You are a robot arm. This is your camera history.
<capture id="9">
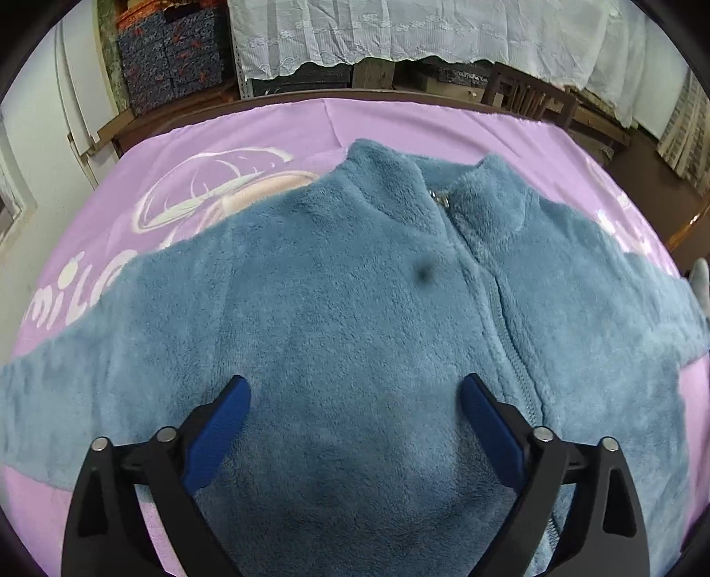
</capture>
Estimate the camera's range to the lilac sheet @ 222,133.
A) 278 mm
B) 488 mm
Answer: A)
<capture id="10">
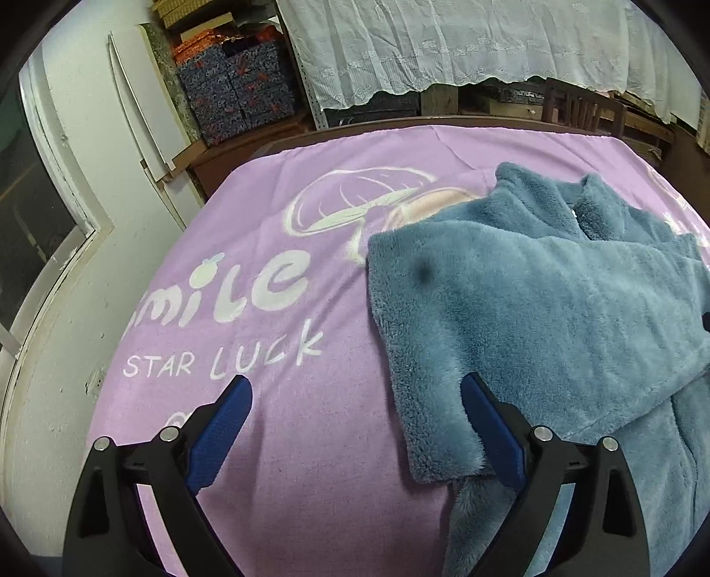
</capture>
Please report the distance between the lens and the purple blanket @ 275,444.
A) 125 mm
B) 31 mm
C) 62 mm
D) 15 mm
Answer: A)
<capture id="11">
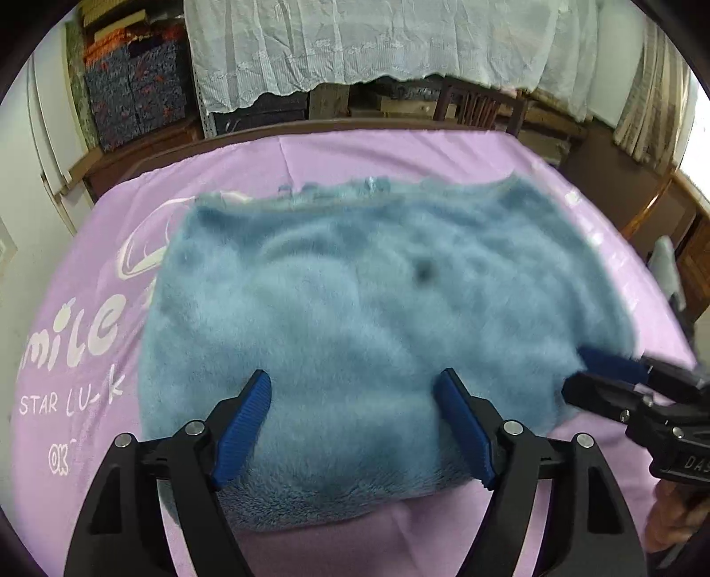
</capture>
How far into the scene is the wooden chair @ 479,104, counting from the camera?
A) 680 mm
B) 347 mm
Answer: A)
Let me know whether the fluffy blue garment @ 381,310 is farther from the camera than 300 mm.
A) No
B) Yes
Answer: A)
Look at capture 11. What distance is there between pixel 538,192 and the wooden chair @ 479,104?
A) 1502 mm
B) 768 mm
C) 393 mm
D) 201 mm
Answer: B)
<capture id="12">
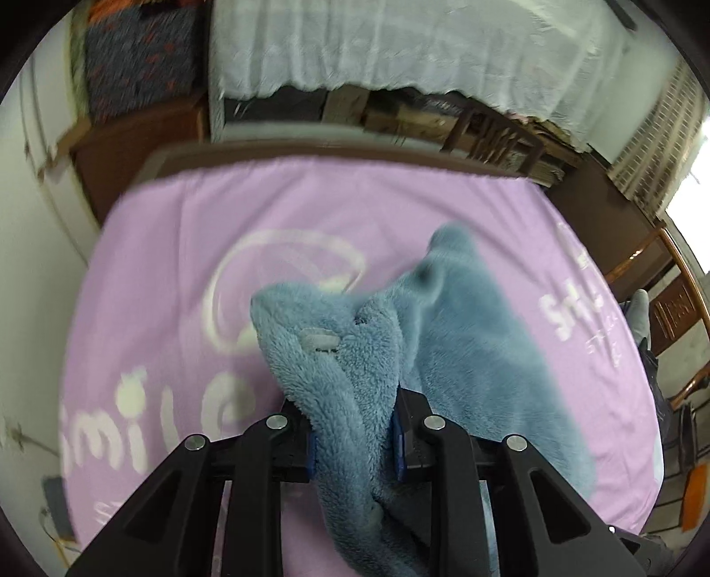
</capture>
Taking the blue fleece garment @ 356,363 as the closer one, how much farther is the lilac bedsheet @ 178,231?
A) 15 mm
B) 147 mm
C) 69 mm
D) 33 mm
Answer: B)
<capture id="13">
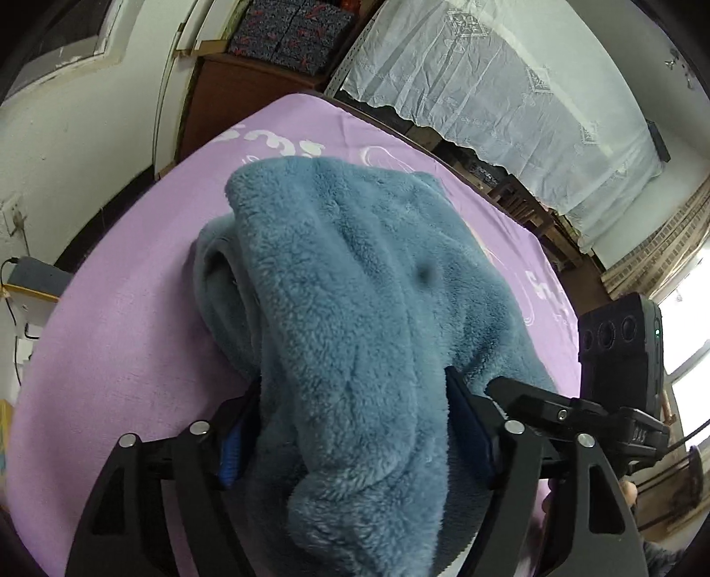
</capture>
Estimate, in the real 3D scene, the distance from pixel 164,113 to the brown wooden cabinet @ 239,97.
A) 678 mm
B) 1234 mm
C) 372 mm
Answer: C)
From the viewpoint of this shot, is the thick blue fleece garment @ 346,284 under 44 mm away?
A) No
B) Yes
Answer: A)
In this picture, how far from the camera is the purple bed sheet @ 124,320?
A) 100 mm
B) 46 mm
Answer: A)
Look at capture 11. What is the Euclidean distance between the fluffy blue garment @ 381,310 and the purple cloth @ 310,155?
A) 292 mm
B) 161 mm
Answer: A)
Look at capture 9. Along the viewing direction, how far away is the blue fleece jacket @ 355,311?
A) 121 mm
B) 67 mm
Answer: A)
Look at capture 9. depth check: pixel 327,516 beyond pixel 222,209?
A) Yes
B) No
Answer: B)
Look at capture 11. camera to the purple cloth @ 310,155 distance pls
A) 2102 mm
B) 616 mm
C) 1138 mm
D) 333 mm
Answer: D)
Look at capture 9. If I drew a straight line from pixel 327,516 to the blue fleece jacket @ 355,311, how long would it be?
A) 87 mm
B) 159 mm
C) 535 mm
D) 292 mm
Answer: A)
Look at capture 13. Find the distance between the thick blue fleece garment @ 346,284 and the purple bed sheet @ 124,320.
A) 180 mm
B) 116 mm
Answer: B)
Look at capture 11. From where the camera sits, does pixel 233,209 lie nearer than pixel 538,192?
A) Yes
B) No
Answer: A)
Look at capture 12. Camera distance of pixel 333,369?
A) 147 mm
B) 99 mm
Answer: B)
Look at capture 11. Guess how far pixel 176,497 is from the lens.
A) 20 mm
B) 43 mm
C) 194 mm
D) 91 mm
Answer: B)
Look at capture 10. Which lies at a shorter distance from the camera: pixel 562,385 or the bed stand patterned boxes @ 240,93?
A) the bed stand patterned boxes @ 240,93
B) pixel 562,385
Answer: B)
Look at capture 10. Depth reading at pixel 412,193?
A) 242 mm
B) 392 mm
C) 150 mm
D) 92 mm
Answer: A)
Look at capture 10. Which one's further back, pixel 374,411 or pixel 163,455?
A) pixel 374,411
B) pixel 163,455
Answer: A)
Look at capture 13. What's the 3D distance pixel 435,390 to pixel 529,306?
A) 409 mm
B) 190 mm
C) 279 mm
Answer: A)
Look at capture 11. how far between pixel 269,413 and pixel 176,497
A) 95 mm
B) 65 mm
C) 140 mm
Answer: B)
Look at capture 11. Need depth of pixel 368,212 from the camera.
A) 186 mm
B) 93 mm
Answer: A)
